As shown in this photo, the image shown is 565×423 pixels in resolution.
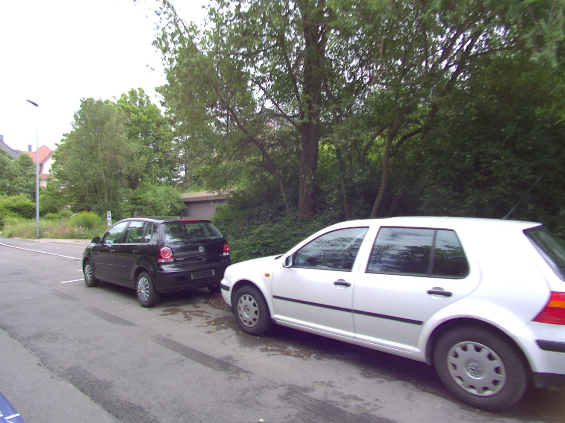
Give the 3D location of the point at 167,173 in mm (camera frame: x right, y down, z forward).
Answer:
(-10422, -3303, 31217)

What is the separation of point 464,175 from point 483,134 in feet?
2.32

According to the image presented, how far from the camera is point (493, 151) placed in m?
5.75

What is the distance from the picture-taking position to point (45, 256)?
1268 centimetres

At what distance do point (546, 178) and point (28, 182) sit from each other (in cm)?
5903

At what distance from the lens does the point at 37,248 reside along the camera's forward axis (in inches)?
610

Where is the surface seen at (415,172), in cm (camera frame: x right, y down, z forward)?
(274, -79, 744)

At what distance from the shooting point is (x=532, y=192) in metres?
5.70

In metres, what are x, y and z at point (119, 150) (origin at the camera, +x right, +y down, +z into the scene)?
(-11.12, -4.04, 23.48)

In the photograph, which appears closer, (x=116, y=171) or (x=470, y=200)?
(x=470, y=200)

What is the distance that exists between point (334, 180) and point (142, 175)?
25.6 metres

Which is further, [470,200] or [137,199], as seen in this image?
[137,199]

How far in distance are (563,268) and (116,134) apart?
81.6 feet

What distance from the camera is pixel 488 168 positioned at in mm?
6445

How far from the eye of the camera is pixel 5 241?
19.4m

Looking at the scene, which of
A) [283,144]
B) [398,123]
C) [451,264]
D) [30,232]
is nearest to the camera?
[451,264]

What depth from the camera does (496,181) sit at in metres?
6.25

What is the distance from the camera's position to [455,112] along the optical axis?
5.81 metres

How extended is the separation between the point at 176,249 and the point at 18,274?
6.01m

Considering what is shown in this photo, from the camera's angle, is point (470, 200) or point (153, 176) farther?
point (153, 176)

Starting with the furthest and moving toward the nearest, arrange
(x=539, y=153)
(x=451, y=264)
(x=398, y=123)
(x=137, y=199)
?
(x=137, y=199), (x=398, y=123), (x=539, y=153), (x=451, y=264)

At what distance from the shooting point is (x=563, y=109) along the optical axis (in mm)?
5297

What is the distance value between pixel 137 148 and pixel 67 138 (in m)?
7.87
